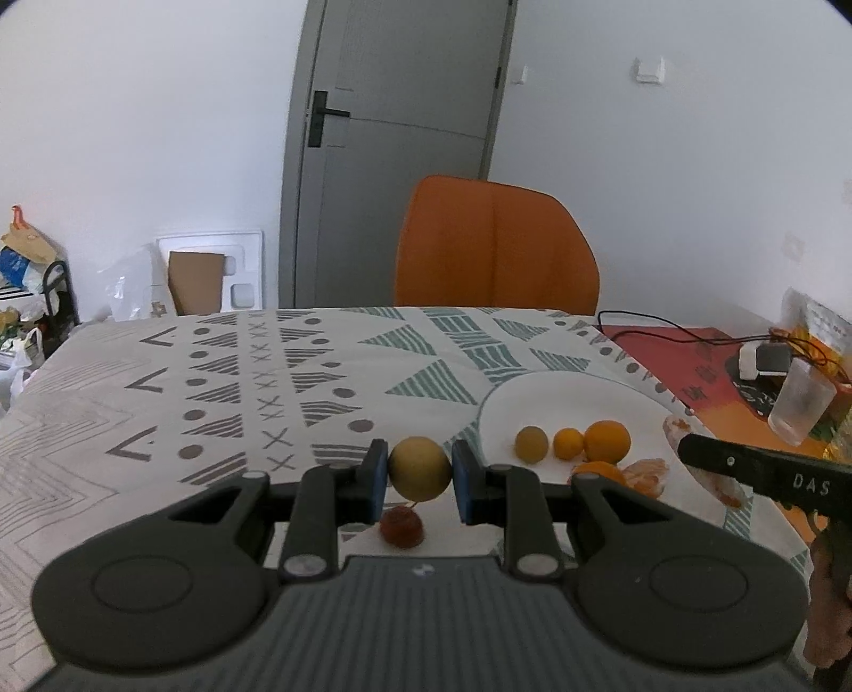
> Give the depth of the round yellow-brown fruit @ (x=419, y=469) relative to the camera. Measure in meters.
approx. 0.128 meters
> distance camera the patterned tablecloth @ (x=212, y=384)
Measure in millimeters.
approx. 309 millimeters
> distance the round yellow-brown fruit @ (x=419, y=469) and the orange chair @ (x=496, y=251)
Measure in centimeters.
approx. 74.2 centimeters
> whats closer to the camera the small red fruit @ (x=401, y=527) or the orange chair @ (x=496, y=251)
the small red fruit
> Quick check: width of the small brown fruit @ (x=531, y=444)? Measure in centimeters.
approx. 2.7 centimeters
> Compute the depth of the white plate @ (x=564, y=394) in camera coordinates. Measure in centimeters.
approx. 33.2 centimeters
